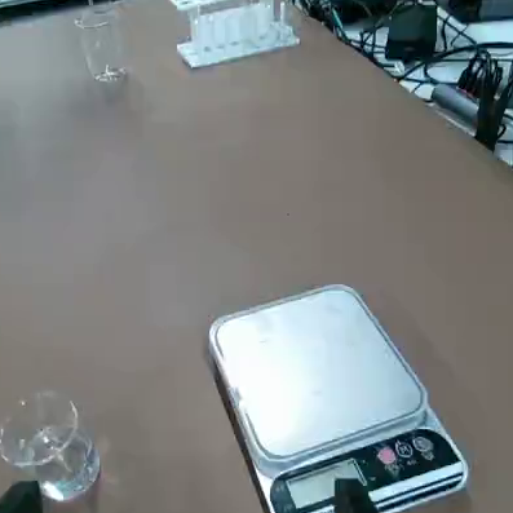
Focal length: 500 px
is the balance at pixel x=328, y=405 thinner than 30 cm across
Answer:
Yep.
